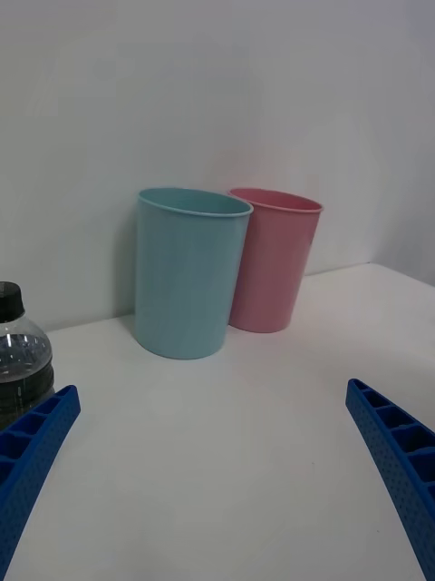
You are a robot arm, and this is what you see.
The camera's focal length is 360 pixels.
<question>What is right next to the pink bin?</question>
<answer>A light blue bin is right next to the pink bin.</answer>
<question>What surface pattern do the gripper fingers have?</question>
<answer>Ribs with hollow gaps</answer>
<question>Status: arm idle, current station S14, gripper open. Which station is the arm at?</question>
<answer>The arm is at station S14.</answer>
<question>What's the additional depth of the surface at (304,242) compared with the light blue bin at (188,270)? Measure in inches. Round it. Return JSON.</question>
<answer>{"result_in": 4}</answer>
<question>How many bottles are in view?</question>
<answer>One bottle</answer>
